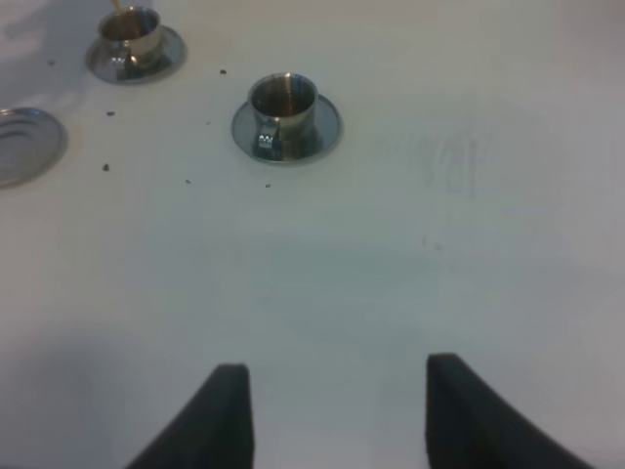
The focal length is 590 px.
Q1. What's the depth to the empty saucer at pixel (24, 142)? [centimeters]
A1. That's 53.5 cm.

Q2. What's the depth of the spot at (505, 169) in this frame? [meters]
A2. I'd estimate 0.522 m.

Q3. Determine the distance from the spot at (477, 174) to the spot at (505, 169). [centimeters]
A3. Approximately 2.6 cm.

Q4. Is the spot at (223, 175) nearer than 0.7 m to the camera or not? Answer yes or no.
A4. yes

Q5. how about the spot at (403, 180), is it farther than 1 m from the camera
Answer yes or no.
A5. no

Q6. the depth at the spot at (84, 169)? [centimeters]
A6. Looks like 51.9 cm.

